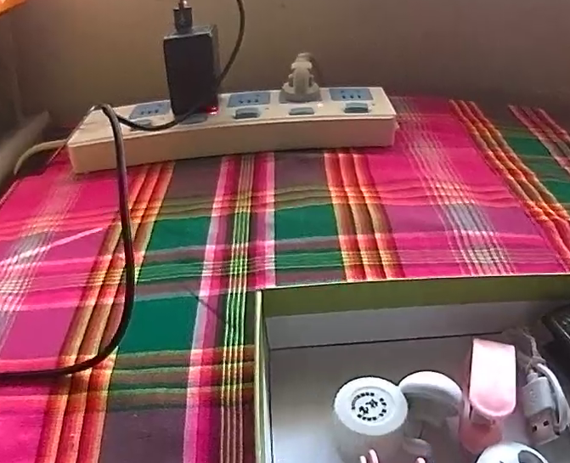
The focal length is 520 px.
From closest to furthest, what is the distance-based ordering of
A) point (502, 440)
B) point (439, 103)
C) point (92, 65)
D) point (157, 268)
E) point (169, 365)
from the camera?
point (502, 440) < point (169, 365) < point (157, 268) < point (439, 103) < point (92, 65)

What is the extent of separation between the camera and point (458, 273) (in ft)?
0.865

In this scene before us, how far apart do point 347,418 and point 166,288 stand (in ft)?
0.434

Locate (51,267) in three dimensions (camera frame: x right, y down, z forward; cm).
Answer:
(-14.0, 1.5, 29.3)

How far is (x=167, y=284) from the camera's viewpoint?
0.270m

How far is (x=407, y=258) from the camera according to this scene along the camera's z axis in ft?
0.901

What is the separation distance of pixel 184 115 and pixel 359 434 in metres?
0.299

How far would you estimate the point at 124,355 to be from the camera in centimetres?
23.0

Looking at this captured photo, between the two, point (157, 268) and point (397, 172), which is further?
point (397, 172)

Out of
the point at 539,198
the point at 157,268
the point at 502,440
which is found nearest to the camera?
the point at 502,440

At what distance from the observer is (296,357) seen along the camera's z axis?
219 millimetres

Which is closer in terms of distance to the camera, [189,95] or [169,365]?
[169,365]

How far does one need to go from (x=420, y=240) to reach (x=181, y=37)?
23.0 centimetres

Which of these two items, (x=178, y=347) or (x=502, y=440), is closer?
(x=502, y=440)

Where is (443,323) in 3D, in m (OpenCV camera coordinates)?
(0.069, 0.039, 0.218)

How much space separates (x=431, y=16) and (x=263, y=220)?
1.053 ft

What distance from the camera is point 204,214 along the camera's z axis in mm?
327

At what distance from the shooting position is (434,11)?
1.607 feet

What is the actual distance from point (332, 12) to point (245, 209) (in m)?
0.278

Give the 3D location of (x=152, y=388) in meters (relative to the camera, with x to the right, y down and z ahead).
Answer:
(-0.058, 0.064, 0.213)

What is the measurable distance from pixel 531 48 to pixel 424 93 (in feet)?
0.417

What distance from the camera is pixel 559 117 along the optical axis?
475mm

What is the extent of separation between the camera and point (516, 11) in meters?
0.477
